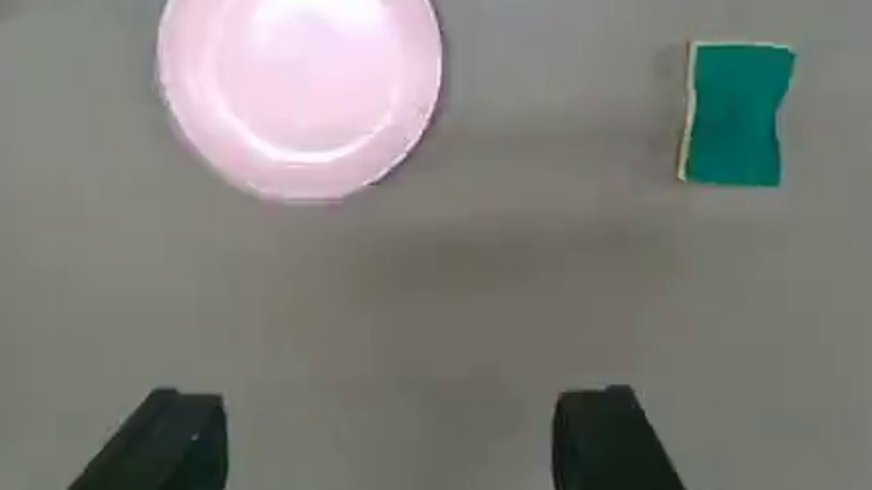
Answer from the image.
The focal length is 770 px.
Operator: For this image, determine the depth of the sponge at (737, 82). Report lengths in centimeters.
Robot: 54.2 centimeters
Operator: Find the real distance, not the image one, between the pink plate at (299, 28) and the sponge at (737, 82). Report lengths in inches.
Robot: 12.4 inches
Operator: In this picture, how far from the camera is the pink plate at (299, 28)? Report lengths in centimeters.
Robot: 55.7 centimeters
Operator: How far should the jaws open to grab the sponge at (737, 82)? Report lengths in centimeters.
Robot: 6.3 centimeters
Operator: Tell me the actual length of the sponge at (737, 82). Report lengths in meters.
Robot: 0.102 meters
